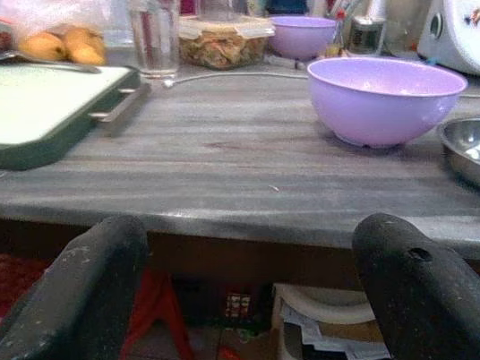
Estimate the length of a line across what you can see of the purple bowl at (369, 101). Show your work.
True span ≈ 11.0 cm
Edges: (311, 98), (453, 107)
Span in the image = √((453 − 311)² + (107 − 98)²) = 142 px
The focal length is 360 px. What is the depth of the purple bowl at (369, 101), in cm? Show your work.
Distance = focal length × true span / span in the image = 360 × 11.0 / 142 = 27.9 cm
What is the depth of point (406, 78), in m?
0.35
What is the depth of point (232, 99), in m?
0.44
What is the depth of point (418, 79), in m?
0.34
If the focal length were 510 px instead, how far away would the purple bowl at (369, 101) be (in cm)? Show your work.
Distance = focal length × true span / span in the image = 510 × 11.0 / 142 = 39.5 cm
